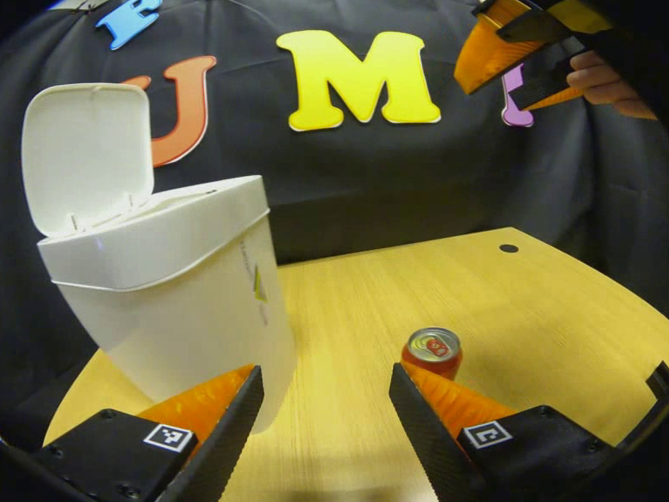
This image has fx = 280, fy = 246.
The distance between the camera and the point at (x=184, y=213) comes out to fifteen centimetres.
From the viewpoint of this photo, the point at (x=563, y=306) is thirty-six centimetres away.
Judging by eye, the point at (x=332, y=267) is sixty-four centimetres from the camera.
